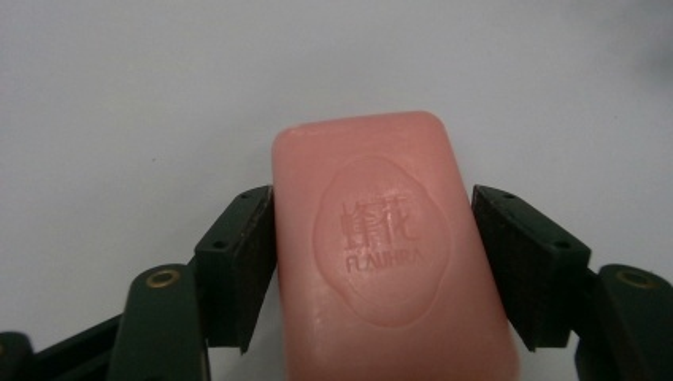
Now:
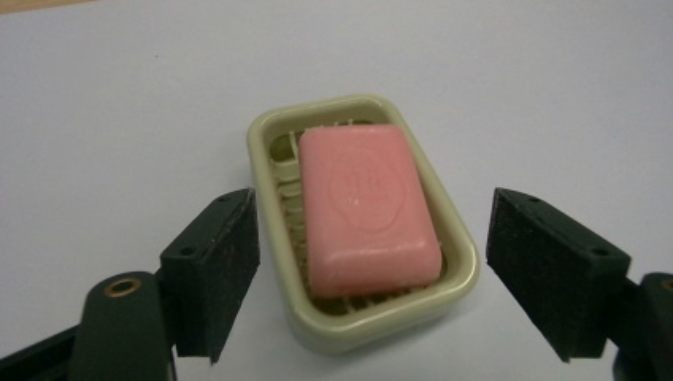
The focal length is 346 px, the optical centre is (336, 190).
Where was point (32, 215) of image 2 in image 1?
out of view
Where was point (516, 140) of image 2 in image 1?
[74, 195]
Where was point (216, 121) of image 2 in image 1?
out of view
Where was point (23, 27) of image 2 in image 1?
out of view
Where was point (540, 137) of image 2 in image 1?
[124, 174]
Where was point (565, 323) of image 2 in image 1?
on the gripper
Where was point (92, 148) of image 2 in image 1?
out of view
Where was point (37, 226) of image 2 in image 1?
out of view
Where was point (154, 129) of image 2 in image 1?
out of view
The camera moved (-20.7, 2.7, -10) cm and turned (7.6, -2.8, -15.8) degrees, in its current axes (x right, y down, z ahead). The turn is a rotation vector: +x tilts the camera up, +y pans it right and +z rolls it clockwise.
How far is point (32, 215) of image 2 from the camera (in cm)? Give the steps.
In image 1: out of view, so can't triangulate
Depth by eye ≈ 17.9 cm
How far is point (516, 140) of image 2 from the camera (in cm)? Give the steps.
In image 1: (74, 195)
Lens distortion: small
Corrected for the turn = (74, 195) rotated by (-7.6, 2.8, 15.8) degrees = (102, 173)
Parallax in x = 102 - 516 = -414 px
Pixels from centre = 102 - 336 = -234 px
Depth = (focal length × move right - pixels from centre × move ahead) / parallax = (346 × (-20.7) - (-234) × (-10)) / (-414) = (-7162.2 - 2340) / (-414) = -9502.2 / (-414) = 23.0 cm
